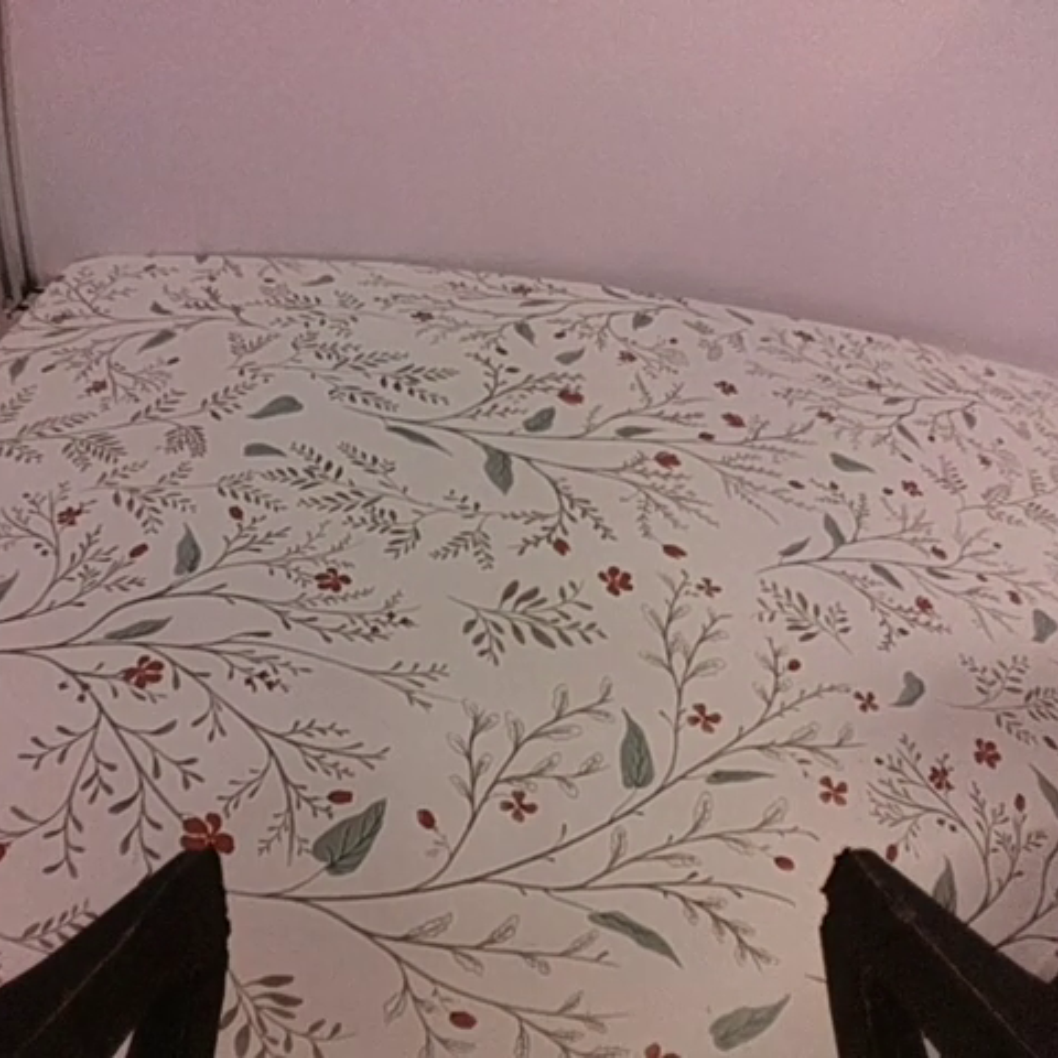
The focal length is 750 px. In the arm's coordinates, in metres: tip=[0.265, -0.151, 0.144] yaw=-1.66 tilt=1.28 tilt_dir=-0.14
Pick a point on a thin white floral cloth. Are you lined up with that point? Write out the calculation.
Thin white floral cloth: at (527, 616)
Spot straight below the gripper: (445, 1038)
Error right in the picture ≈ 0.025 m
Error up in the picture ≈ 0.174 m
Picture right, in the arm's axes = (cos(yaw), sin(yaw)) = (cos(-1.66), sin(-1.66)) = (-0.089, -0.996)
Picture up, in the arm's axes = (-sin(yaw), cos(yaw)) = (0.996, -0.089)
Move = error right × picture right + error up × picture up = 0.025 × (-0.089, -0.996) + 0.174 × (0.996, -0.089) = (0.171, -0.040) m
Goal = tip + move = (0.265, -0.151) + (0.171, -0.040) = (0.436, -0.191) m
Length of the move = √(0.171² + (-0.040)²) = 0.176 m
Lined up (within 0.02 m)? 0.176 ≥ 0.02, so no
